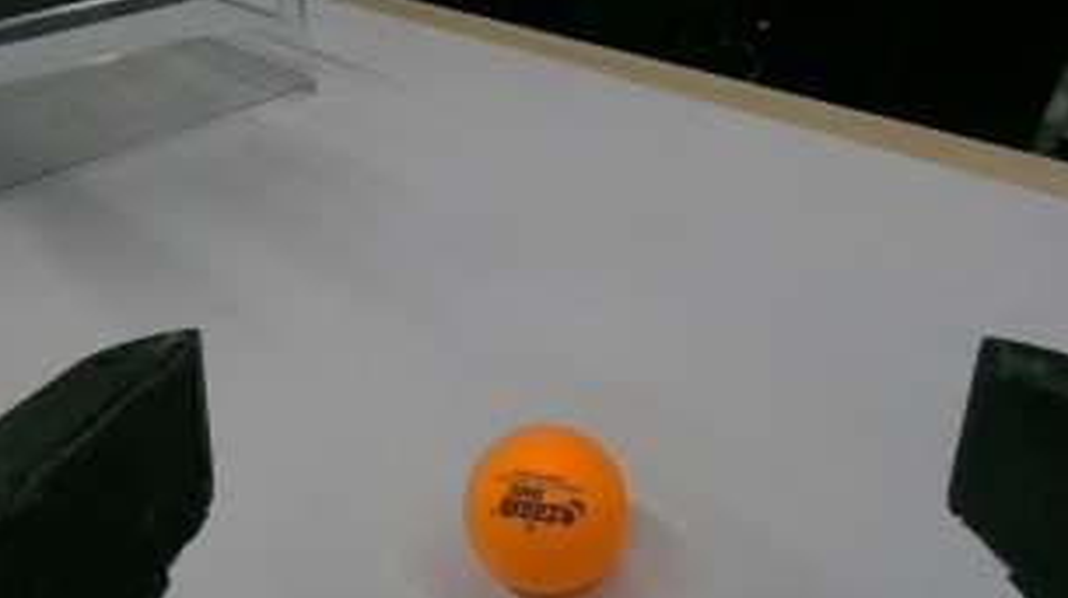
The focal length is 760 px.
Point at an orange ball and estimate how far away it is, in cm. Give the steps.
Position in the image: (544, 494)
Edge pixels: (546, 424), (546, 592)
Size in pixels = 592 − 424 = 168 px
Actual size ≈ 3.8 cm
Depth = focal length × actual size / size in pixels = 760 × 3.8 / 168 = 17.2 cm
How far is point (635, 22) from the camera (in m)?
1.485
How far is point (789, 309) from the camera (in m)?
0.286
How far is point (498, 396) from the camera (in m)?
0.250
